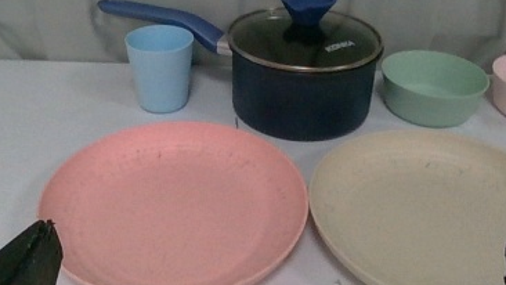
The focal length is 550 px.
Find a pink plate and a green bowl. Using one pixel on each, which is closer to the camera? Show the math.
Pink plate: pixel (173, 213), depth ≈ 48.3 cm
Green bowl: pixel (432, 103), depth ≈ 59.2 cm
Comparison: 48.3 < 59.2
Closer to the camera: pink plate
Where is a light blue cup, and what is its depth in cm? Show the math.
Pixel: (158, 47)
Edges: (159, 25), (159, 112)
Apparent size = 112 - 25 = 87 px
True size ≈ 10.3 cm
Depth = focal length * true size / apparent size = 550 * 10.3 / 87 = 65.1 cm
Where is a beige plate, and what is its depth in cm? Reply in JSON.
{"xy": [416, 209], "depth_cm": 48.6}
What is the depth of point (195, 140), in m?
0.558
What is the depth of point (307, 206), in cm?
45.4
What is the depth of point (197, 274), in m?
0.422
